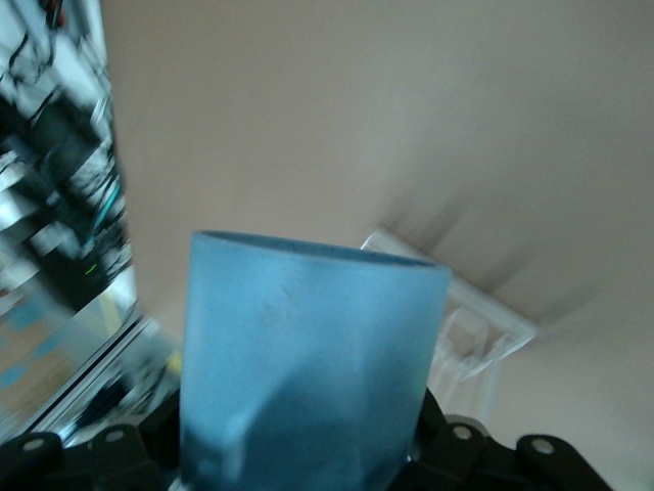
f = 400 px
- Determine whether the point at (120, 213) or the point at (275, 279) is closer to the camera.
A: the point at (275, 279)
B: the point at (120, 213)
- A
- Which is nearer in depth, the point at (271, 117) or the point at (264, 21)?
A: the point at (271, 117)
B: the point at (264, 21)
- B
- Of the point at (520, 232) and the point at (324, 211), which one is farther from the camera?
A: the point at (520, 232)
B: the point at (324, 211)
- B
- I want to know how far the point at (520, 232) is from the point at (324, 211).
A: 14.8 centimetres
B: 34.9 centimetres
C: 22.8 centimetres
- C
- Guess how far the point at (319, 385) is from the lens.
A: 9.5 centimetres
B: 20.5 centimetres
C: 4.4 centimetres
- A
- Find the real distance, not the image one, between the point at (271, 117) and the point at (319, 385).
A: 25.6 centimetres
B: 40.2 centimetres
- B
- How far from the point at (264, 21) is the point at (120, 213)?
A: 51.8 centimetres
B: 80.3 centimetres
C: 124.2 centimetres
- A
